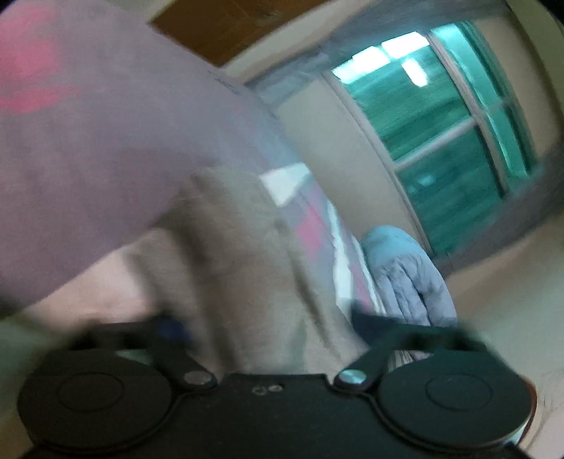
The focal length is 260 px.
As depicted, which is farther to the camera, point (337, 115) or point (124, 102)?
point (337, 115)

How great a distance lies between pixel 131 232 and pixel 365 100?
1.77m

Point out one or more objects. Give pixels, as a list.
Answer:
- beige-grey pants (240, 253)

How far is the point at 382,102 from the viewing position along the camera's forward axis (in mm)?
1463

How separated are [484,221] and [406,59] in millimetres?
1288

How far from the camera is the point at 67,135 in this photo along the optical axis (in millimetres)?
87

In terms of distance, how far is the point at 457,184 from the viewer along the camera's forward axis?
5.152 feet

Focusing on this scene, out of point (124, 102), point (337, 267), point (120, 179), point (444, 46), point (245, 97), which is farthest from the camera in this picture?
point (444, 46)

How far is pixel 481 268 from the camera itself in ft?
5.46

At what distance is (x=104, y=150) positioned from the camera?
0.11 meters

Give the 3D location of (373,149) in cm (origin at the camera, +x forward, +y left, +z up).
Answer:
(152.0, -61.3, 58.5)

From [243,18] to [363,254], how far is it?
1.63 meters

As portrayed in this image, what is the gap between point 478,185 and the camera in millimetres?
1541

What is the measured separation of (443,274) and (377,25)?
1736 mm

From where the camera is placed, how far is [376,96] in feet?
4.77

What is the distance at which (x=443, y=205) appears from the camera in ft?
5.36

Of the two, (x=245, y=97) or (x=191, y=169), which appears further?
(x=245, y=97)

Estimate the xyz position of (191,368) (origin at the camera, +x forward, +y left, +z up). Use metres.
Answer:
(0.064, 0.024, -0.035)
